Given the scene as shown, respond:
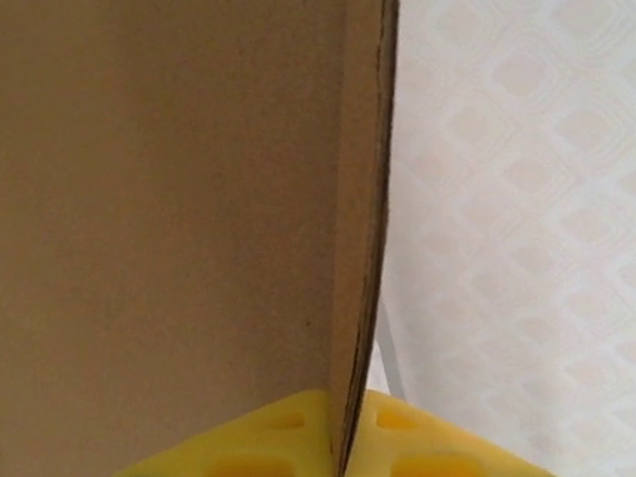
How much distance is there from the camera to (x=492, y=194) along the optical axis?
0.386m

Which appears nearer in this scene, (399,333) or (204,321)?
(204,321)

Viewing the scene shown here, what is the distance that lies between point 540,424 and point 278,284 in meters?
0.434

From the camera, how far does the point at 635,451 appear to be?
42.5cm

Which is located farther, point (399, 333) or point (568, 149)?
point (399, 333)

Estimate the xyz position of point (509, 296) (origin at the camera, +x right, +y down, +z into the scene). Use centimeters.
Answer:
(14.2, 4.3, 42.2)

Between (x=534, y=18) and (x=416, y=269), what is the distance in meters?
0.216

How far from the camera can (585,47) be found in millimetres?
303

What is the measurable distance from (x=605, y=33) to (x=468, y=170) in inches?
4.78

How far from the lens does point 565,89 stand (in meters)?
0.320

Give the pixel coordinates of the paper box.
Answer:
(160, 186)

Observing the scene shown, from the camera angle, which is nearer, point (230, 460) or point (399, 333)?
point (230, 460)

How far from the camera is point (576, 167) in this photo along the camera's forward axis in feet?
1.116

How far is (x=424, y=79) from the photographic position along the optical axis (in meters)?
0.373

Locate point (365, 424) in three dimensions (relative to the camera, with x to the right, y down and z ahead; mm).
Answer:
(6, 25, 77)

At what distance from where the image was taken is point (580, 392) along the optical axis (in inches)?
16.84

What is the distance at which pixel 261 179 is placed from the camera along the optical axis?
4.26 inches

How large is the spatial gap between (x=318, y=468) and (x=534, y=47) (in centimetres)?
31.0
